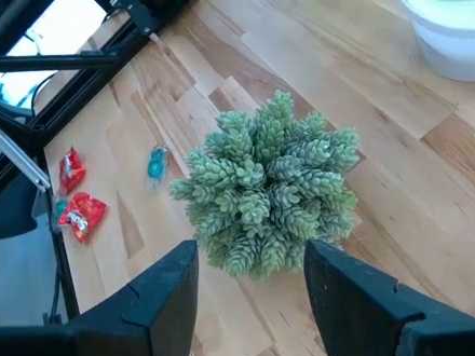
depth at the plant at (271,200)	25.1cm
gripper lateral delta to the plant at (271,200)	2.4cm to the right
